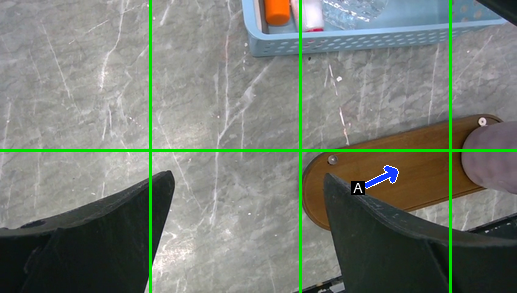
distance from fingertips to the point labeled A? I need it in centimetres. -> 26 centimetres.
